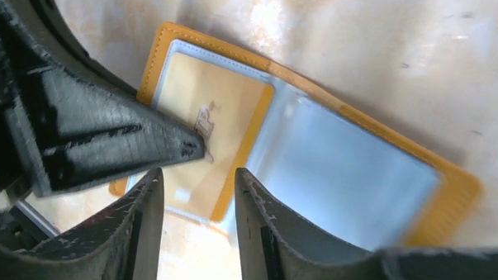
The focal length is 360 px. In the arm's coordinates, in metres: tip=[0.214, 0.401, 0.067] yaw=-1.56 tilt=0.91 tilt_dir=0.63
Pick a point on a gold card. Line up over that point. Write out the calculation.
Gold card: at (215, 98)
Spot straight below the gripper: (253, 153)
Gap right in the image: about -0.020 m
Gap up in the image: about 0.027 m
Image right, in the arm's axes = (cos(yaw), sin(yaw)) = (cos(-1.56), sin(-1.56)) = (0.011, -1.000)
Image up, in the arm's axes = (-sin(yaw), cos(yaw)) = (1.000, 0.011)
Move = gap right * image right + gap up * image up = -0.020 * (0.011, -1.000) + 0.027 * (1.000, 0.011) = (0.027, 0.020) m
Goal = tip + move = (0.214, 0.401) + (0.027, 0.020) = (0.241, 0.421) m
Length of the move = sqrt(0.027^2 + 0.020^2) = 0.034 m
Lined up to begin with (within 0.02 m)? 0.034 >= 0.02, so no
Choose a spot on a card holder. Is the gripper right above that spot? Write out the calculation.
Card holder: at (387, 196)
Spot straight below the gripper: (253, 153)
Gap right in the image: about 0.065 m
Gap up in the image: about -0.008 m
Image right, in the arm's axes = (cos(yaw), sin(yaw)) = (cos(-1.56), sin(-1.56)) = (0.011, -1.000)
Image up, in the arm's axes = (-sin(yaw), cos(yaw)) = (1.000, 0.011)
Move = gap right * image right + gap up * image up = 0.065 * (0.011, -1.000) + (-0.008) * (1.000, 0.011) = (-0.007, -0.065) m
Goal = tip + move = (0.214, 0.401) + (-0.007, -0.065) = (0.207, 0.336) m
Length of the move = sqrt((-0.007)^2 + (-0.065)^2) = 0.065 m
Lined up (within 0.02 m)? 0.065 >= 0.02, so no
